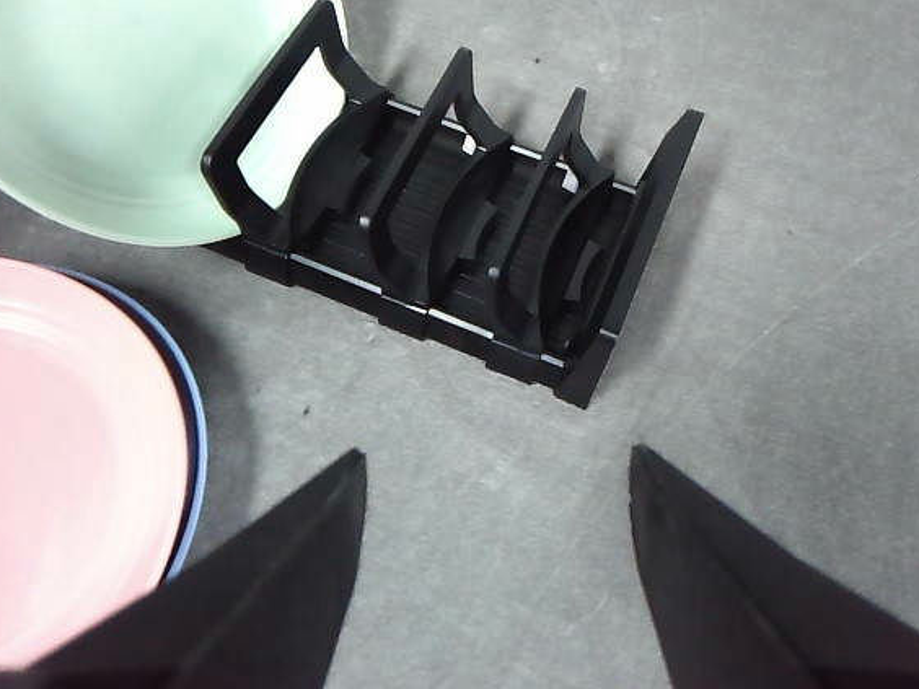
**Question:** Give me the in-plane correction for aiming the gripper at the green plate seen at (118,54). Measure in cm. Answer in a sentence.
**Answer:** Pointing the fingers straight at the green plate seen at (118,54) calls for a shift of 16.5 cm left and 5.4 cm up.

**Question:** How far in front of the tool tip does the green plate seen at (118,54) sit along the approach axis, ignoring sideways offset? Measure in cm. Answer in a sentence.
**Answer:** The forward distance from the fingertips along the gripper's axis to the green plate seen at (118,54) is 23.4 cm.

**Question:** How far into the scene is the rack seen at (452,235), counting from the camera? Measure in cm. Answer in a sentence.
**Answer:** The camera's distance to the rack seen at (452,235) comes out to 35.4 cm.

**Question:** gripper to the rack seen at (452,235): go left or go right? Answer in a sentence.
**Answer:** From the hand's current position, the rack seen at (452,235) is to the left.

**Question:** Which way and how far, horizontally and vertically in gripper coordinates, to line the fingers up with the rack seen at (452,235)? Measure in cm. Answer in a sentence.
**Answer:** The alignment correction needed for the rack seen at (452,235) in the end effector's frame is 2.2 cm left and 2.9 cm down.

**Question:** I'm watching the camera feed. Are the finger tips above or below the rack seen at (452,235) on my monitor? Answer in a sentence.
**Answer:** The finger tips appear below the rack seen at (452,235) in the picture.

